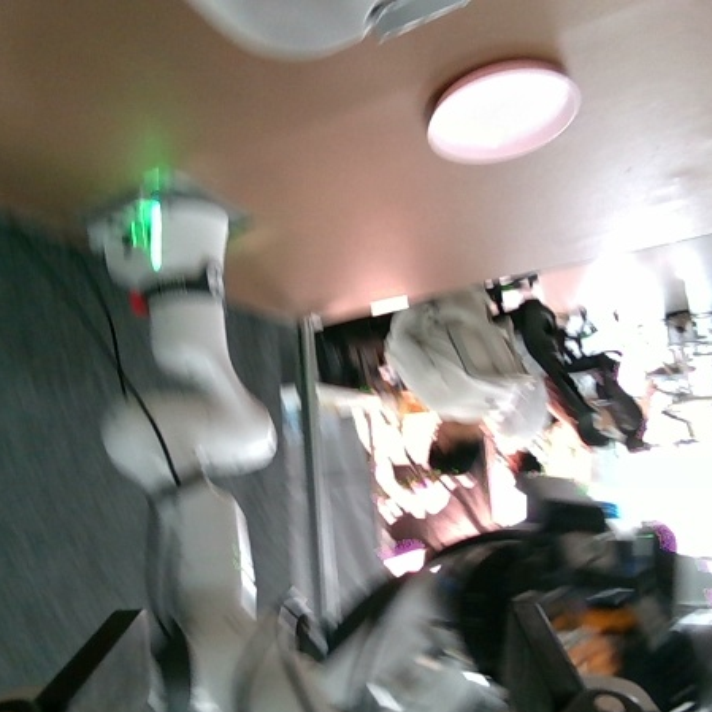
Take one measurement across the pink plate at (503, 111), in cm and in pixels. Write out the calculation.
Actual size ~ 18.9 cm
Opposite edges: (427, 126), (580, 95)
Size in pixels = sqrt((580 - 427)**2 + (126 - 95)**2) = 156 px
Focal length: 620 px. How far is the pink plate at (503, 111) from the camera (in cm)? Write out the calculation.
Distance from the camera = focal length * actual size / size in pixels = 620 * 18.9 / 156 = 75.1 cm
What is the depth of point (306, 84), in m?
0.689
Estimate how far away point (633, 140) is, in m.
0.880
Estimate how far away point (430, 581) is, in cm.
33.2
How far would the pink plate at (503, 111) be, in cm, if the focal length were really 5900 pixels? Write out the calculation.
Distance from the camera = focal length * actual size / size in pixels = 5900 * 18.9 / 156 = 714.8 cm
